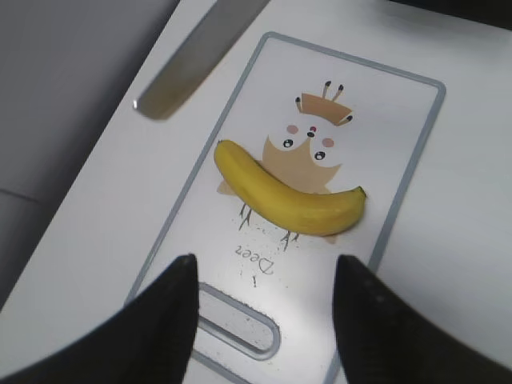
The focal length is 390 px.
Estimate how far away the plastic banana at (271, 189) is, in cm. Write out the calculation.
Actual size ≈ 14.2 cm
Opposite edges: (220, 171), (358, 220)
Apparent size = √((358 − 220)² + (220 − 171)²) = 146 px
Distance = focal length × actual size ÷ apparent size = 390 × 14.2 ÷ 146 = 37.9 cm
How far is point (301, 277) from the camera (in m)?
0.386
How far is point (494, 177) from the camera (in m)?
0.376
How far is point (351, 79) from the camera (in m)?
0.424
